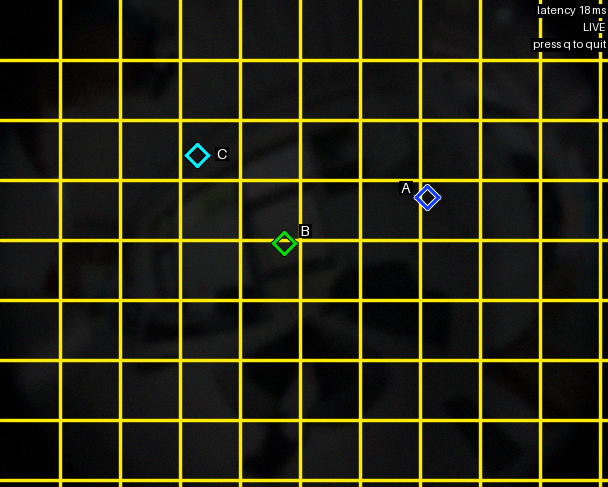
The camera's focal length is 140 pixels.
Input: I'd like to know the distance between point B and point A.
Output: The distance is about 136.9 cm.
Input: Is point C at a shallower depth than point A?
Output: No
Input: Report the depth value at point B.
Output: It's about 162.2 cm away.
